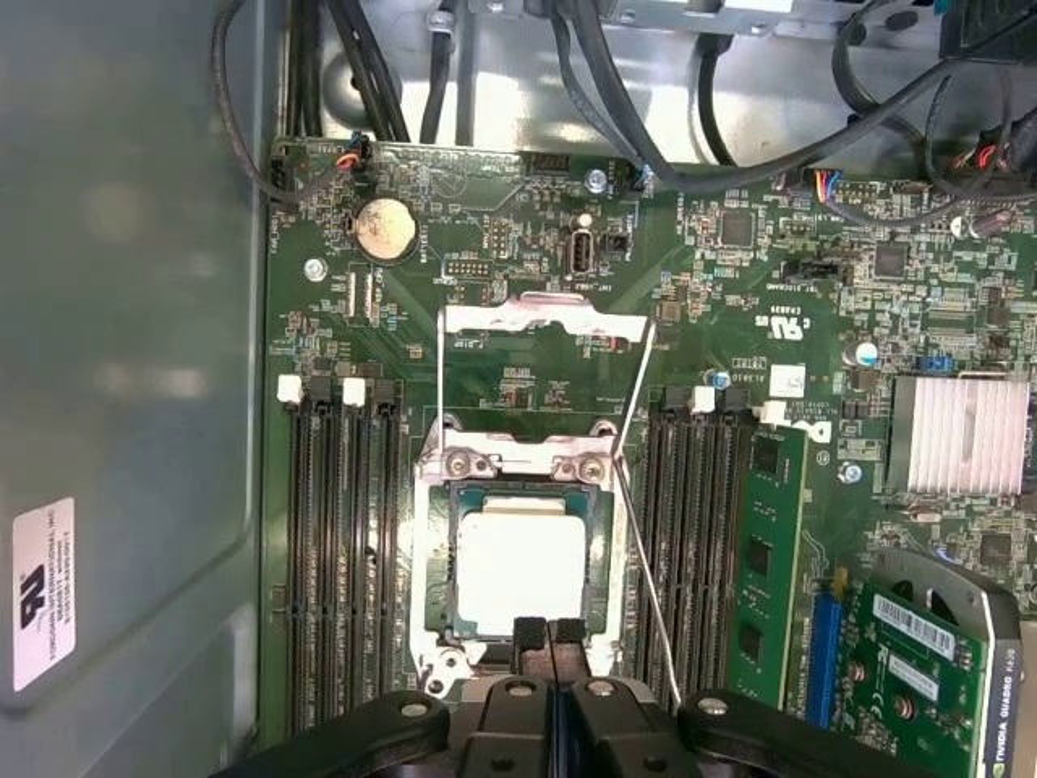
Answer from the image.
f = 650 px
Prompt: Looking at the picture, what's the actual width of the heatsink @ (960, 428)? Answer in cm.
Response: 4.9

